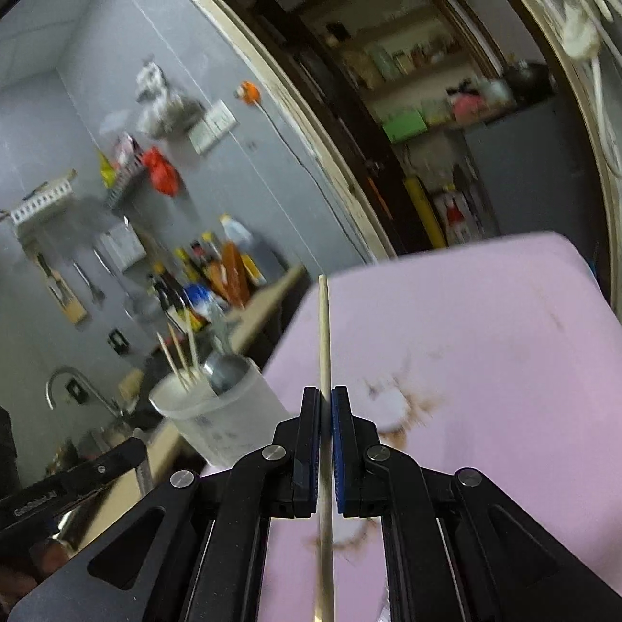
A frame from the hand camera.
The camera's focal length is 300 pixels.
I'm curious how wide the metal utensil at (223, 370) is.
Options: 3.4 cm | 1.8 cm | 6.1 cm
3.4 cm
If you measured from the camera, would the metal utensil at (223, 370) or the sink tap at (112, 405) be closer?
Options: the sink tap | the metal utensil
the metal utensil
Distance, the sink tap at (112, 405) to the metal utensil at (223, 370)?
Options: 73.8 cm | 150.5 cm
73.8 cm
